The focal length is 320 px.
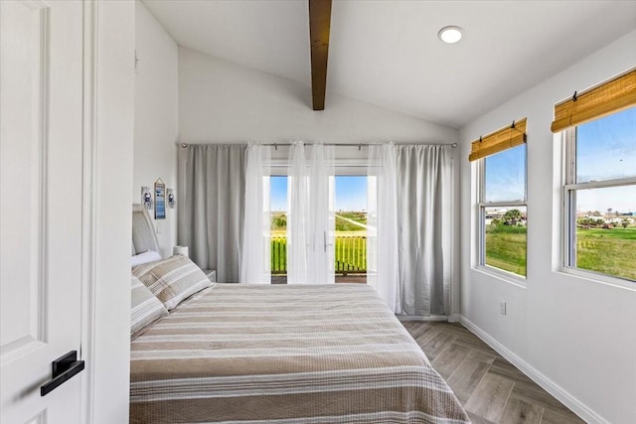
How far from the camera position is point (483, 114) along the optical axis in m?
3.30

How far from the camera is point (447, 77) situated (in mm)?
2820

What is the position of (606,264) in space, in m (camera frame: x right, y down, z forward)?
(1.87, 0.34, 2.04)

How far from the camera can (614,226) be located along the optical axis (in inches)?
79.3

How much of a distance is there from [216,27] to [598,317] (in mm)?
3887

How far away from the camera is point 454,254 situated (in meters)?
3.81

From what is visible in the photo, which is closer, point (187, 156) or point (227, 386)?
point (227, 386)

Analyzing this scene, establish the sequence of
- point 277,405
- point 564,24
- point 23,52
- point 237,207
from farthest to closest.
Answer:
1. point 237,207
2. point 564,24
3. point 277,405
4. point 23,52

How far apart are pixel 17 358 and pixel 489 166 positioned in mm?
3769

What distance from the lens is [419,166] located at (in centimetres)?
373

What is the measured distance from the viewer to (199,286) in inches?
101

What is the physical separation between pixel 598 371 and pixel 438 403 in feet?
4.40

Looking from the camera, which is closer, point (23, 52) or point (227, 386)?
point (23, 52)

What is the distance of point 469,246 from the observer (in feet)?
11.7

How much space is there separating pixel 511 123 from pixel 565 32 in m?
1.02

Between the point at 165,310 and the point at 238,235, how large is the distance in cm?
172

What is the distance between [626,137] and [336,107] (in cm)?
265

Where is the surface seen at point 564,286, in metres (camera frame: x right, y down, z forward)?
(1.75, 0.53, 2.23)

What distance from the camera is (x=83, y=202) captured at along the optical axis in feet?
2.74

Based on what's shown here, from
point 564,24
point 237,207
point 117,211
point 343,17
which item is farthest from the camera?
point 237,207

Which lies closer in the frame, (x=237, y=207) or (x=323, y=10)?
(x=323, y=10)

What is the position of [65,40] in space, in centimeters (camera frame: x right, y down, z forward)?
(-62, -42, 77)

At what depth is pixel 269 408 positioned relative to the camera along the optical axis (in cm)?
133
